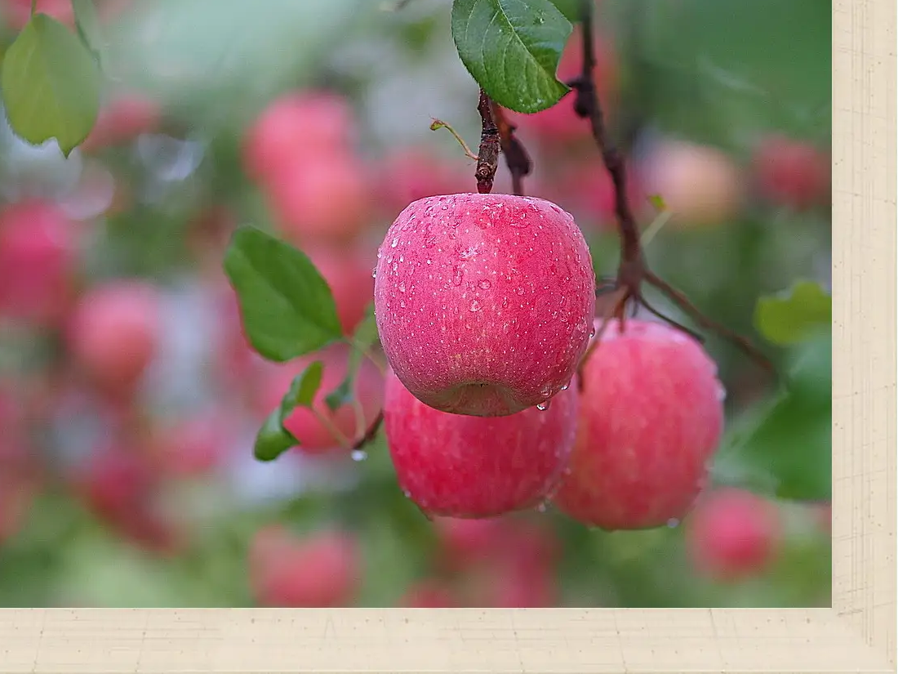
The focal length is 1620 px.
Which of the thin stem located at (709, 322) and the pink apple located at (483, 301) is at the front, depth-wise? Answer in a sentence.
Of the two, the thin stem located at (709, 322) and the pink apple located at (483, 301), the one nearest the camera is the pink apple.
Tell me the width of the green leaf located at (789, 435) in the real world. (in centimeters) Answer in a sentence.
From the image, the width of the green leaf located at (789, 435) is estimated at 3.9 centimeters.
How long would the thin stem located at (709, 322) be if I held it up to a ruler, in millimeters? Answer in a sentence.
The physical length of the thin stem located at (709, 322) comes to roughly 69 millimeters.
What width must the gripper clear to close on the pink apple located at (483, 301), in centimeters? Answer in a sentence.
Edge to edge, the pink apple located at (483, 301) spans 7.3 centimeters.
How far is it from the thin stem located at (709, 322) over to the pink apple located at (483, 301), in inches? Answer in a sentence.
A straight line from the thin stem located at (709, 322) to the pink apple located at (483, 301) would be 8.0 inches long.
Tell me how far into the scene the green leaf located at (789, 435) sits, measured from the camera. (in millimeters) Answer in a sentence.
The z-distance from the camera to the green leaf located at (789, 435) is 728 millimeters.
